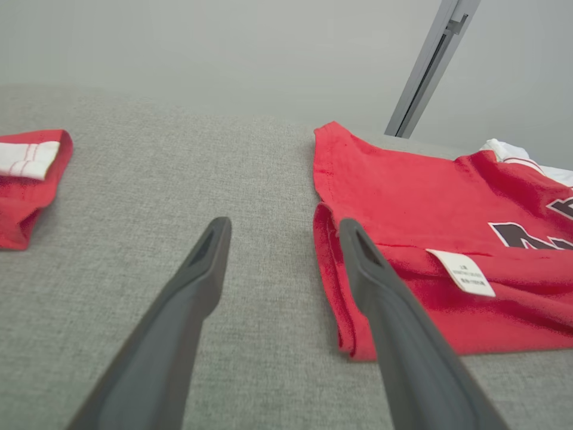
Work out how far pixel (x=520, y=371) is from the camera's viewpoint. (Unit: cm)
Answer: about 14.4 centimetres
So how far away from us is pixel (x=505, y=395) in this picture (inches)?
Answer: about 5.3 inches
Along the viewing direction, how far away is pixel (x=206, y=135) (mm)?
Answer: about 270 millimetres
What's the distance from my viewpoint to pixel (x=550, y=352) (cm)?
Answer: about 15.4 centimetres
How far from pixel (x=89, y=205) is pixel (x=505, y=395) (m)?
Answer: about 0.246 metres
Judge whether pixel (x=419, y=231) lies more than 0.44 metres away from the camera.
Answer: no
